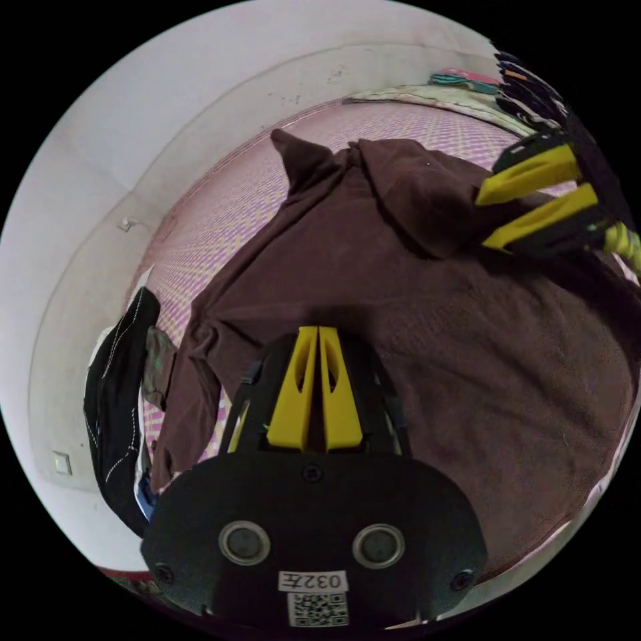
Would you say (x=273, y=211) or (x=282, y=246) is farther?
(x=273, y=211)

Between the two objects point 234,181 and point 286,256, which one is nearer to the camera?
point 286,256

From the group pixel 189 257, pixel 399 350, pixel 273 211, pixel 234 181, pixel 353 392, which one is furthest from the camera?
pixel 234 181

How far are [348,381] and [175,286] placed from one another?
576mm

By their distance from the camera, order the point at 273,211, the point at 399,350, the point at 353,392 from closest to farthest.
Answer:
the point at 353,392, the point at 399,350, the point at 273,211

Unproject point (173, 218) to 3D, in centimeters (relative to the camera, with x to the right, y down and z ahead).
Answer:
(-126.8, -92.4, 112.1)

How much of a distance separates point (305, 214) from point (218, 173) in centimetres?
159.2

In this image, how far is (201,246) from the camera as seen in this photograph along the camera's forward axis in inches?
17.46

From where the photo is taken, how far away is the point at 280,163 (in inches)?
18.98

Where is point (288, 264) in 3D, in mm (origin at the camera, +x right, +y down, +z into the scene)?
(-42, -74, 213)

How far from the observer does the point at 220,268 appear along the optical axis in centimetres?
32.6

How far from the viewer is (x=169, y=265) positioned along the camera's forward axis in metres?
0.56

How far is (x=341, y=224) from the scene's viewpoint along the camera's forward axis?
0.21 m

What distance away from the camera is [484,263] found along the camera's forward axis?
0.12 meters

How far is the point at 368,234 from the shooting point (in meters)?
0.18

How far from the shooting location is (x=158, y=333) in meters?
0.34

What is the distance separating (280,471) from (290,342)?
0.228 feet

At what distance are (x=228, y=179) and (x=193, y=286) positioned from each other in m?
0.82

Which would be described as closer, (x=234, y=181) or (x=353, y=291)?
(x=353, y=291)

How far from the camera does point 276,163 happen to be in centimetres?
49.5

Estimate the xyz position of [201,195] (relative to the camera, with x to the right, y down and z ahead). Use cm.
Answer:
(-82.1, -88.9, 91.8)

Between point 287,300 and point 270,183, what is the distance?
445 mm
